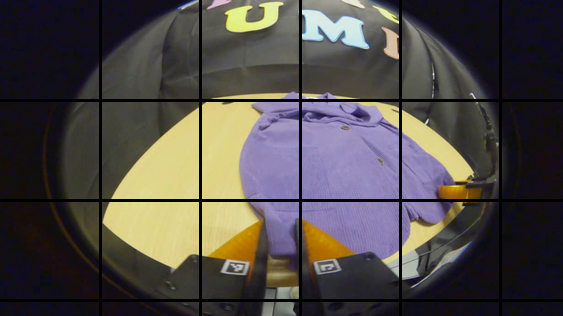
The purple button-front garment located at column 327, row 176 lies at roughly 21.4 centimetres from the camera.
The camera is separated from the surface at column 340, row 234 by 13.5 centimetres.
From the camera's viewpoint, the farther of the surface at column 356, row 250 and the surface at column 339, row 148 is the surface at column 339, row 148.
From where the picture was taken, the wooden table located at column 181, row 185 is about 20.5 centimetres away.
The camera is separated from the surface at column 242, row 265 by 6.1 centimetres.
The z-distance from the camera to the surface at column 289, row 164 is 24.0 centimetres.
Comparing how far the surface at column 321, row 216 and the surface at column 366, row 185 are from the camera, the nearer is the surface at column 321, row 216.
